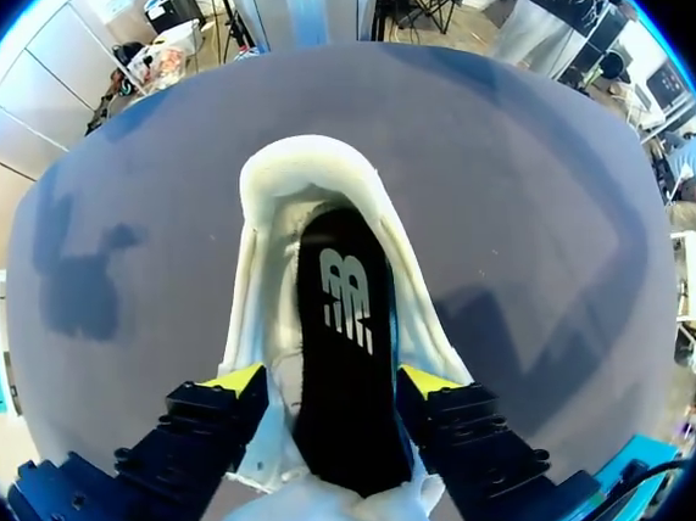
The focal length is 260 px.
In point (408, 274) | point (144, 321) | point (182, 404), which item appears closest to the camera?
point (182, 404)

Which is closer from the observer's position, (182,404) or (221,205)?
(182,404)

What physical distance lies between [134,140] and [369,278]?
13.12 inches

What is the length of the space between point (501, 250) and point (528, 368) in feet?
0.358

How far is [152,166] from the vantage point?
0.206 metres

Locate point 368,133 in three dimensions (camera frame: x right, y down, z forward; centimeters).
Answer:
(1.9, -11.3, 20.8)

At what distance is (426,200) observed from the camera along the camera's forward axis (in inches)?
7.76

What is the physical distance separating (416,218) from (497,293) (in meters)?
0.092

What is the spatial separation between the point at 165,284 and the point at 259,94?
0.211 m

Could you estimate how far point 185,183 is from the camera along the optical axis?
0.661 ft

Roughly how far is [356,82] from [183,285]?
256 millimetres

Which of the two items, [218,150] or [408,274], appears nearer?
[408,274]

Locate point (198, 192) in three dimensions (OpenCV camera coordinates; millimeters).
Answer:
(-134, -63, 199)

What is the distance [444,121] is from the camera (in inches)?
8.34

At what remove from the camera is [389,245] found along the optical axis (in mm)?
97

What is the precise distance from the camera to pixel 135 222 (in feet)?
0.641

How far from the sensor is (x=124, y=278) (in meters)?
0.186

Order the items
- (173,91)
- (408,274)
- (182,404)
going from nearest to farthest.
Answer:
1. (182,404)
2. (408,274)
3. (173,91)

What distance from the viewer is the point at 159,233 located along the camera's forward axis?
0.633 ft

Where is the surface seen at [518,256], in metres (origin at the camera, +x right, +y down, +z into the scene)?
(0.149, -0.005, 0.190)

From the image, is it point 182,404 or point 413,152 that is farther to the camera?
point 413,152

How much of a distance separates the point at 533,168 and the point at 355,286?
9.07 inches

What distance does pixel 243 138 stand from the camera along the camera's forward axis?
0.209 m
